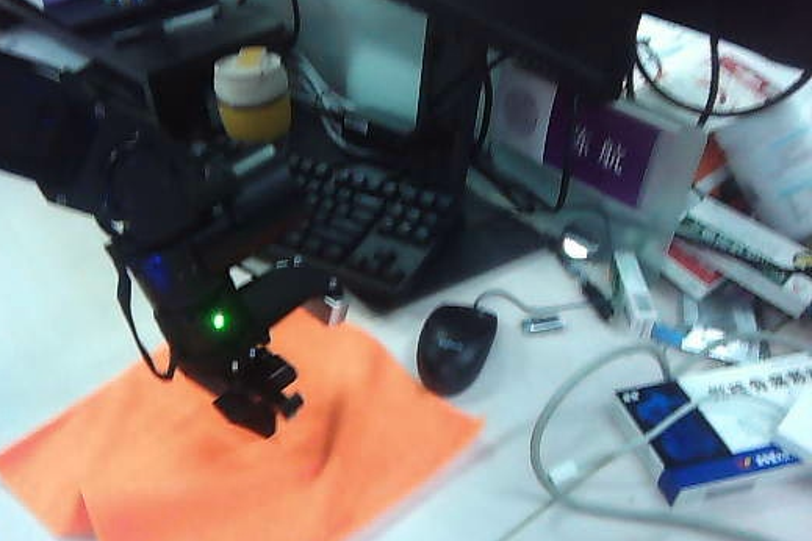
1. Which arrow key, right or left, moves a cursor on this image from the black mouse toward the orange rag?
left
2. Sliding the orange rag away from the black mouse? Push it left or right, as the camera sees it?
left
